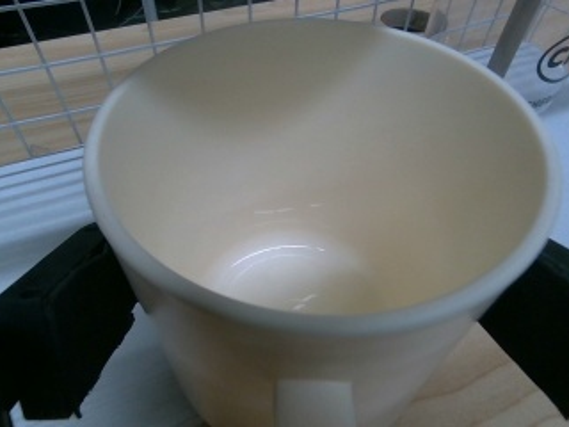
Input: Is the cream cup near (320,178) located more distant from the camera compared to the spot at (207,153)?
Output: Yes.
